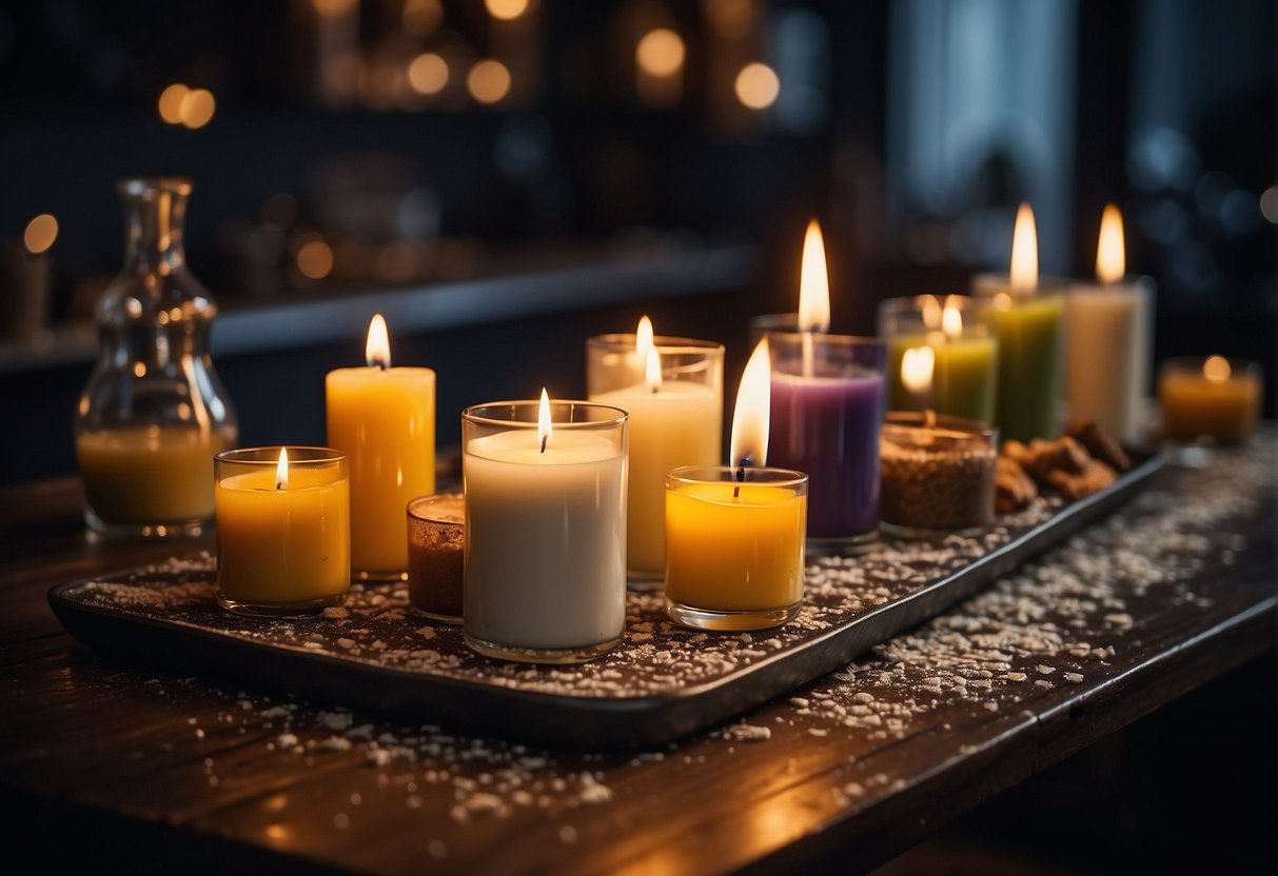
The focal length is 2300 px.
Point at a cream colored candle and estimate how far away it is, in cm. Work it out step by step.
Pixel: (545, 529)
Edge pixels: (545, 394), (545, 661)
Apparent span = 661 - 394 = 267 px
True span ≈ 11.8 cm
Depth = focal length * true span / apparent span = 2300 * 11.8 / 267 = 101.6 cm
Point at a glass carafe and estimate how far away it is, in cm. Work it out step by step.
Pixel: (152, 381)
Edge pixels: (150, 534), (157, 176)
Apparent span = sqrt((157 - 150)^2 + (534 - 176)^2) = 358 px
True span ≈ 20.1 cm
Depth = focal length * true span / apparent span = 2300 * 20.1 / 358 = 129.1 cm
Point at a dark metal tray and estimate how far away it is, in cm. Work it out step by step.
Pixel: (577, 694)
Edge pixels: (72, 632), (1161, 463)
Apparent span = sqrt((1161 - 72)^2 + (632 - 463)^2) = 1102 px
True span ≈ 49.4 cm
Depth = focal length * true span / apparent span = 2300 * 49.4 / 1102 = 103.1 cm
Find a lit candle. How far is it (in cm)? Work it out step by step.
Pixel: (829, 412)
Edge pixels: (809, 225), (845, 550)
Apparent span = sqrt((845 - 809)^2 + (550 - 225)^2) = 327 px
True span ≈ 17.2 cm
Depth = focal length * true span / apparent span = 2300 * 17.2 / 327 = 121.0 cm
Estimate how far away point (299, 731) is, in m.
0.98
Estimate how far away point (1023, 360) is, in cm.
147.1
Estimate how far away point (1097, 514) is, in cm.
138.6
